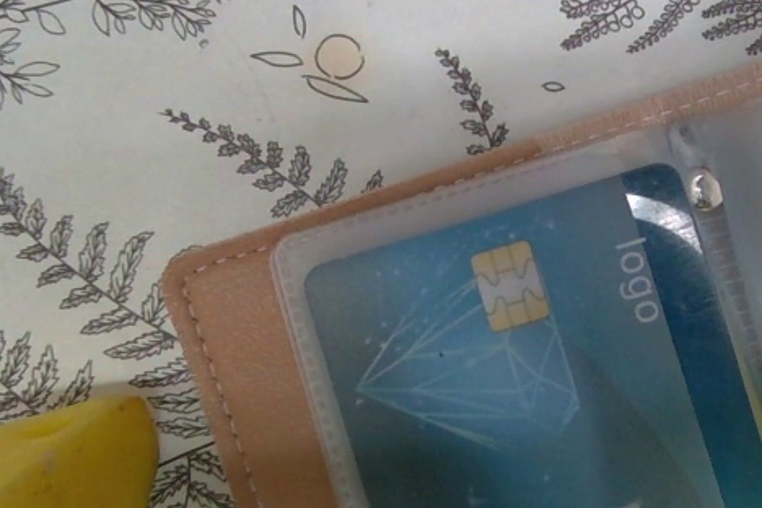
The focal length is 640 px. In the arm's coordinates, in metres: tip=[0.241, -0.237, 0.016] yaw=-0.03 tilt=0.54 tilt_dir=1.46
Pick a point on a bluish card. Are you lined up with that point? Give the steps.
Bluish card: pixel (533, 362)
Spot straight below the gripper: (468, 420)
Gap right in the picture ≈ 0.009 m
Gap up in the picture ≈ 0.009 m
Picture right, in the arm's axes = (cos(yaw), sin(yaw)) = (cos(-0.03), sin(-0.03)) = (1.000, -0.030)
Picture up, in the arm's axes = (-sin(yaw), cos(yaw)) = (0.030, 1.000)
Move = gap right × picture right + gap up × picture up = 0.009 × (1.000, -0.030) + 0.009 × (0.030, 1.000) = (0.009, 0.009) m
Target = tip + move = (0.241, -0.237) + (0.009, 0.009) = (0.250, -0.228) m
Length of the move = √(0.009² + 0.009²) = 0.013 m
Lined up (within 0.02 m)? 0.013 < 0.02, so yes
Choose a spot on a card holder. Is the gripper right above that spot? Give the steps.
Card holder: pixel (347, 471)
Spot straight below the gripper: (468, 420)
Gap right in the picture ≈ -0.018 m
Gap up in the picture ≈ -0.007 m
Picture right, in the arm's axes = (cos(yaw), sin(yaw)) = (cos(-0.03), sin(-0.03)) = (1.000, -0.030)
Picture up, in the arm's axes = (-sin(yaw), cos(yaw)) = (0.030, 1.000)
Move = gap right × picture right + gap up × picture up = -0.018 × (1.000, -0.030) + (-0.007) × (0.030, 1.000) = (-0.018, -0.006) m
Target = tip + move = (0.241, -0.237) + (-0.018, -0.006) = (0.223, -0.243) m
Length of the move = √((-0.018)² + (-0.006)²) = 0.019 m
Lined up (within 0.02 m)? 0.019 < 0.02, so yes
